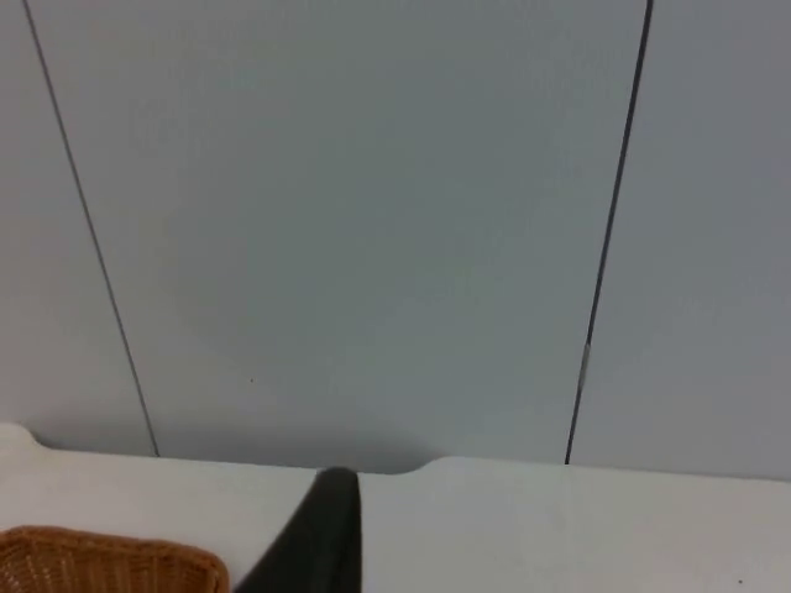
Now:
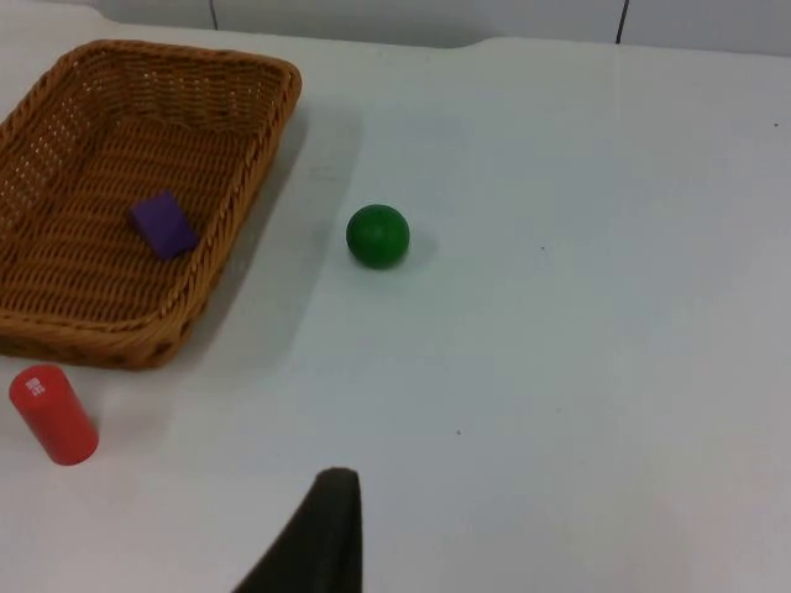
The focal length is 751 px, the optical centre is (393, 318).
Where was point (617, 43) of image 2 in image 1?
[566, 464]
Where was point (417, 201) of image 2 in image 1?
out of view
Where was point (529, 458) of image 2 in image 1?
out of view
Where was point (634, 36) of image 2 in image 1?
[583, 453]
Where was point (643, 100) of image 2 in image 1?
[598, 546]
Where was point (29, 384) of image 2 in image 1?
out of view
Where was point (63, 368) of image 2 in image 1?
out of view
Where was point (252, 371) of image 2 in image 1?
out of view
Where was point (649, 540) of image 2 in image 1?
out of view
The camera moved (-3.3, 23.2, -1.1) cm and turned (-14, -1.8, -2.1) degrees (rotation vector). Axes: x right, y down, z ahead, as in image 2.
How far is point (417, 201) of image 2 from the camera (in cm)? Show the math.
In image 1: out of view, so can't triangulate
Depth by eye: about 58.5 cm
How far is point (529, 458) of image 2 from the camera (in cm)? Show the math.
In image 1: out of view, so can't triangulate
Depth by eye: about 43.3 cm
